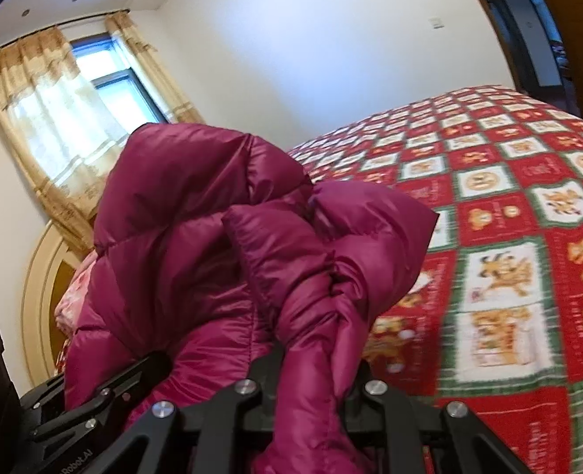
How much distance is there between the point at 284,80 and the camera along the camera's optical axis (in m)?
2.022

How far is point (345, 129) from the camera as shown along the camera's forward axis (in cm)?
119.4

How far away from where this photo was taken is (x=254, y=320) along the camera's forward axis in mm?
126

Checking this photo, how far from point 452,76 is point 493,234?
2075 mm

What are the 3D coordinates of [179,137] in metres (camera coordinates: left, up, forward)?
(0.065, 0.059, 0.140)

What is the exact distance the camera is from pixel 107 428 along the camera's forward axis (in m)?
0.083

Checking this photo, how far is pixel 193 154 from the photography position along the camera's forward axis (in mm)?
137

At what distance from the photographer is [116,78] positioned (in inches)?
62.16

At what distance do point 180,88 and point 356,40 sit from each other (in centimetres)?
146.1

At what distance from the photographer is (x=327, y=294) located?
9.7 cm

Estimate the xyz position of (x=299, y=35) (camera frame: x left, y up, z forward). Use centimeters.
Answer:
(-4.0, 164.8, 175.3)

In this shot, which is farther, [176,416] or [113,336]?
[113,336]

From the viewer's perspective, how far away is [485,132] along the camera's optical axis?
0.425m

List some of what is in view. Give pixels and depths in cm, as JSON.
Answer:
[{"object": "red patchwork bedspread", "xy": [534, 240], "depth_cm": 17.7}]

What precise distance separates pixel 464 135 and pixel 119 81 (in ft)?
7.957

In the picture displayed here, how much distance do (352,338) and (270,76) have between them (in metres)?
2.415

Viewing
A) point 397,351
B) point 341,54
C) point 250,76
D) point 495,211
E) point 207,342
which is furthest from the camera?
point 250,76
